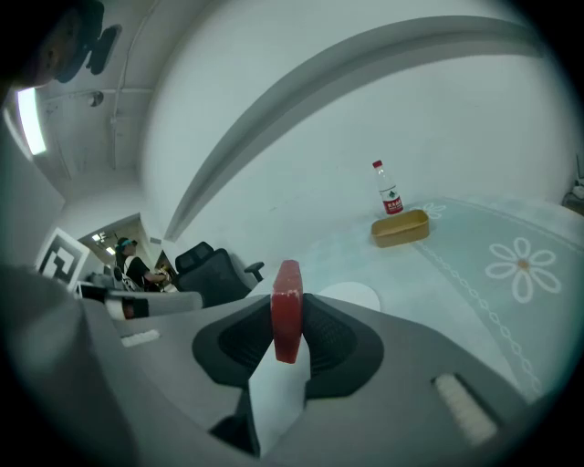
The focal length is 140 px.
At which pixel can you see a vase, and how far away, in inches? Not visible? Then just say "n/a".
n/a
